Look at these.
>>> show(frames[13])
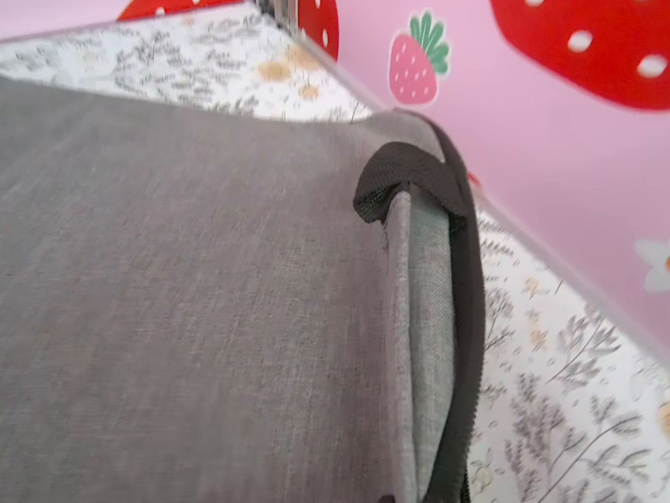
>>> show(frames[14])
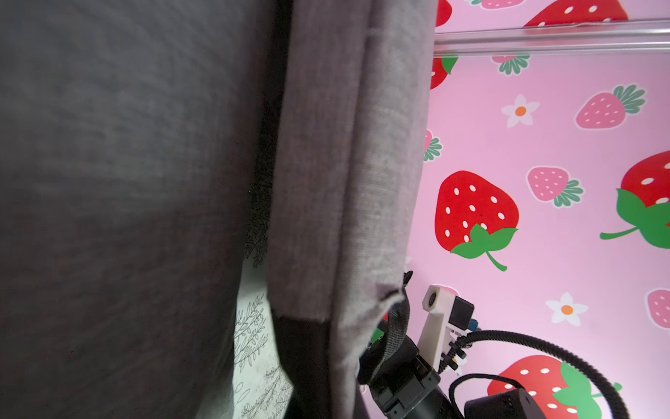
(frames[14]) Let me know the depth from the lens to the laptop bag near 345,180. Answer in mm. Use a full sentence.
The laptop bag near 345,180 appears at a camera distance of 57 millimetres.

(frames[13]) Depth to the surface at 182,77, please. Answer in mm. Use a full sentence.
Along the camera's viewing axis, the surface at 182,77 is 376 millimetres out.

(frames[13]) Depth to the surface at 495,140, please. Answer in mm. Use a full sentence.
The picture puts the surface at 495,140 at a depth of 346 millimetres.

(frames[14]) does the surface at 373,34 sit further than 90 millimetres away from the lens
no

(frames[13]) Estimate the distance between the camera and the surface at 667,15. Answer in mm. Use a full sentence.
Measured from the camera, the surface at 667,15 is 210 millimetres away.

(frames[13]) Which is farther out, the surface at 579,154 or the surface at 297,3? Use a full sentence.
Ranking the surface at 579,154 and the surface at 297,3 by depth, the farther comes out as the surface at 297,3.

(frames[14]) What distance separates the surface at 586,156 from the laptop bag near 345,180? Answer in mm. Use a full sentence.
A string stretched from the surface at 586,156 to the laptop bag near 345,180 would measure 643 millimetres.

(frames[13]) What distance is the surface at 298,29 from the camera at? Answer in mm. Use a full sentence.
The surface at 298,29 sits 510 millimetres from the camera.

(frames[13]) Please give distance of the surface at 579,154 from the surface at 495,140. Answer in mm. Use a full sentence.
The 3D distance between the surface at 579,154 and the surface at 495,140 comes to 77 millimetres.

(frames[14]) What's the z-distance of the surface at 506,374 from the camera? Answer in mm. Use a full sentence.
Along the camera's viewing axis, the surface at 506,374 is 539 millimetres out.

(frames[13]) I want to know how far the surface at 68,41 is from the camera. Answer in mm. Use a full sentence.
The distance between the lens and the surface at 68,41 is 387 millimetres.

